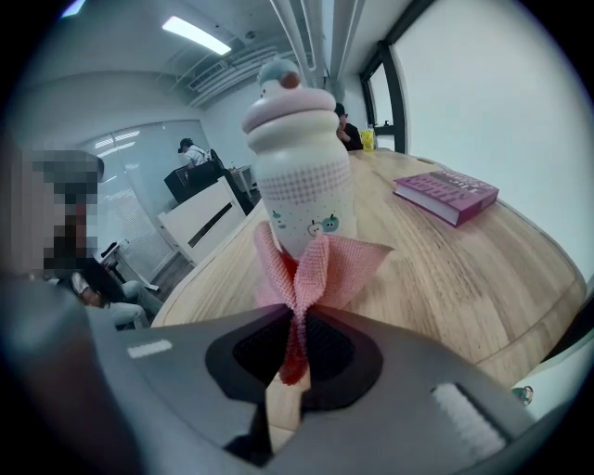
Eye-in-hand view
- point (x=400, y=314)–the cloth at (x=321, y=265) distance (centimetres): 9.1
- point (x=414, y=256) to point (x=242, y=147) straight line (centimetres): 403.1
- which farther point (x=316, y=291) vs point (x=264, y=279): point (x=264, y=279)
